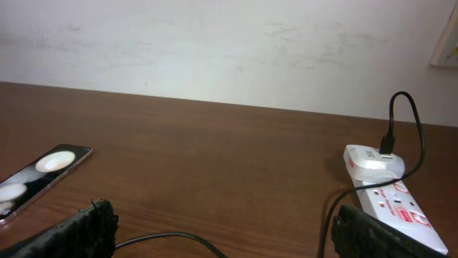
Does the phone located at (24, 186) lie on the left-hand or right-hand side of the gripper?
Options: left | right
left
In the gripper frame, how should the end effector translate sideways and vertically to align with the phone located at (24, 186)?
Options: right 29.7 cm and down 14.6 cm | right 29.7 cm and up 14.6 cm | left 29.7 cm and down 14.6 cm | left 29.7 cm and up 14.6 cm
left 29.7 cm and down 14.6 cm
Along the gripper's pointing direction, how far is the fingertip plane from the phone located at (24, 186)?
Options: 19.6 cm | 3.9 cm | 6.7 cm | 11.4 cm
19.6 cm
